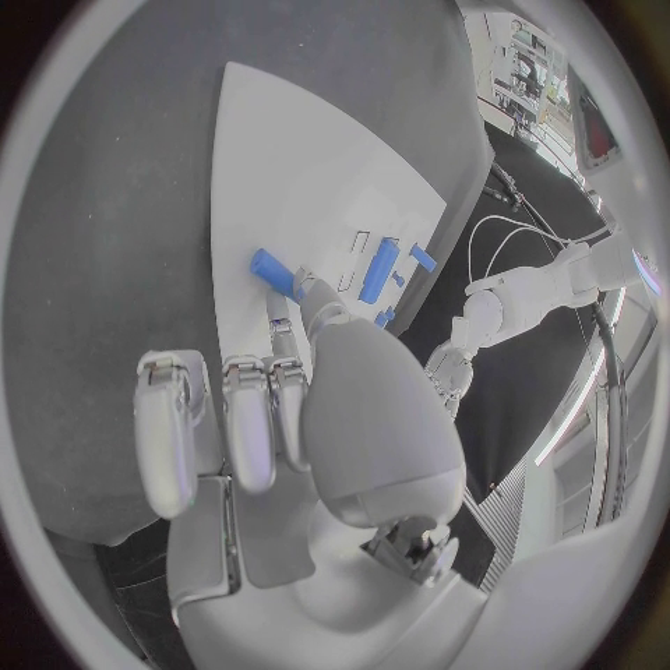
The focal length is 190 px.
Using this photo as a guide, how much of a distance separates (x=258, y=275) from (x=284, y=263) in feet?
0.085

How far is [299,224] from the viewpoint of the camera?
0.126 m

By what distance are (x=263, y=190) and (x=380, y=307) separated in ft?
0.921

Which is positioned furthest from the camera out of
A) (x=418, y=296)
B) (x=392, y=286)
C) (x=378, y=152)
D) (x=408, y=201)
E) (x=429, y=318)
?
(x=429, y=318)

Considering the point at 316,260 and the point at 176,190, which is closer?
the point at 176,190

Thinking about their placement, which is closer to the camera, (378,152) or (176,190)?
(176,190)

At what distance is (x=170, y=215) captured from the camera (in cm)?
6.9

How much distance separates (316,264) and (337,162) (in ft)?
0.231

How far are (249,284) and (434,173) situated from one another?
281 mm

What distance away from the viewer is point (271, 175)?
9.2 centimetres

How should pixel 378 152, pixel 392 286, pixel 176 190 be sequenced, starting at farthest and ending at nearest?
1. pixel 392 286
2. pixel 378 152
3. pixel 176 190

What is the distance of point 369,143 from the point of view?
0.394 ft

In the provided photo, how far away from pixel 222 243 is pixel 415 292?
1.774 feet

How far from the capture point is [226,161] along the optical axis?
0.232ft

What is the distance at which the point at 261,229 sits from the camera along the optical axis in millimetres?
109

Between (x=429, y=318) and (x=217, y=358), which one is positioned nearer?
(x=217, y=358)

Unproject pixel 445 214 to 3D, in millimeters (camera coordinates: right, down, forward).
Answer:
(256, -211, 334)

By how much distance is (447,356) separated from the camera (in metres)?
0.353

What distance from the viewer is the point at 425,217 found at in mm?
264

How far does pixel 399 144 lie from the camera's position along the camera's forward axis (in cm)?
14.1

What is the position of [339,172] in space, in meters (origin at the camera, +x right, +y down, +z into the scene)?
(0.008, -0.097, 0.121)

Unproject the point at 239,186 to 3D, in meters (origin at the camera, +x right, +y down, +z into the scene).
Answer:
(-0.048, -0.064, 0.083)

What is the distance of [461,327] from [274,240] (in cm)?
35.2
